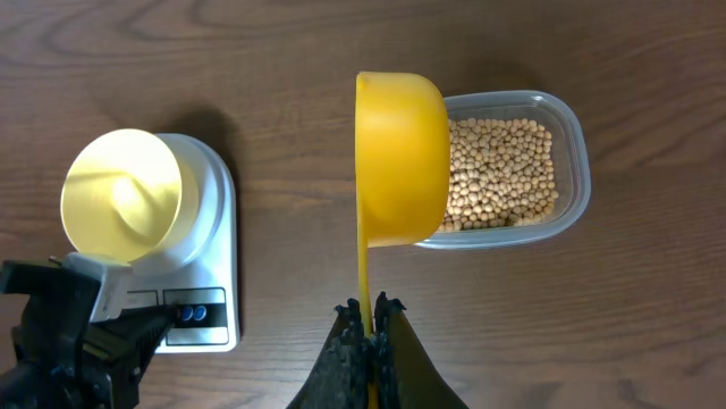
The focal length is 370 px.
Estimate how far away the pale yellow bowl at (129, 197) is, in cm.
32.6
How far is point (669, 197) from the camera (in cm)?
32.5
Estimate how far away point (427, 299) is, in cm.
34.3
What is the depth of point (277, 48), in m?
0.409
